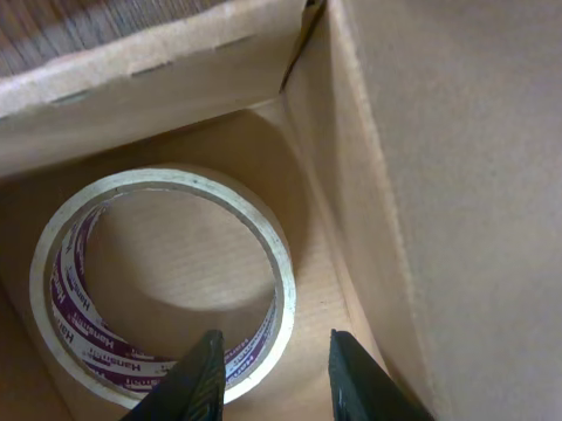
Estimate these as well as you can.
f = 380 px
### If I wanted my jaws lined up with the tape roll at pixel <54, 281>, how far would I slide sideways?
left: 0.079 meters

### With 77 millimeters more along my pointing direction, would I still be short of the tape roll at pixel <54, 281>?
no

